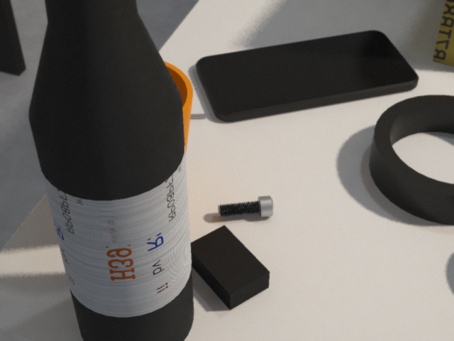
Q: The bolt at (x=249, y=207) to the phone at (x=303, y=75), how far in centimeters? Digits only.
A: 13.9
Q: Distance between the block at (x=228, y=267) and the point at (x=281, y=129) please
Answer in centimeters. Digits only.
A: 13.6
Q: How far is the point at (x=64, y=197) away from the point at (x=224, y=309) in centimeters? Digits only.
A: 13.1
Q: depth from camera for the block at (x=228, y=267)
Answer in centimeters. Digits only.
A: 38.6
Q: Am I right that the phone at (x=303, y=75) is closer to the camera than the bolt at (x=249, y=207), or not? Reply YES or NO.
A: NO
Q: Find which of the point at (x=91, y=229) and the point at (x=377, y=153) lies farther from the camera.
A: point at (x=377, y=153)
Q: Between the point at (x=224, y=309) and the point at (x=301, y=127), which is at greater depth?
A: point at (x=301, y=127)
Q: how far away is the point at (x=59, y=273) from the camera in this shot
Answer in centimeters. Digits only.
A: 40.0
